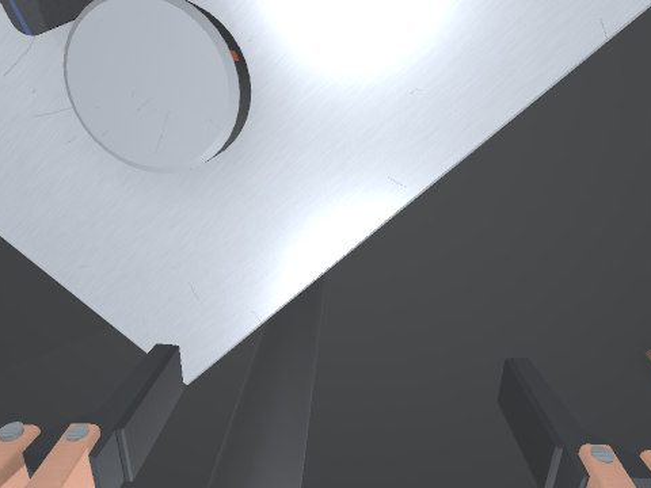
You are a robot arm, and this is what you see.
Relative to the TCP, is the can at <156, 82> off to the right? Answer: No.
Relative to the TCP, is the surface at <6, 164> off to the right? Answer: No.
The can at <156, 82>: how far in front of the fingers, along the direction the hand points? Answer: 10.0 centimeters.
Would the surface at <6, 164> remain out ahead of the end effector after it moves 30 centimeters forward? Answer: No.
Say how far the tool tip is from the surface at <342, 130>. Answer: 15.1 centimeters.
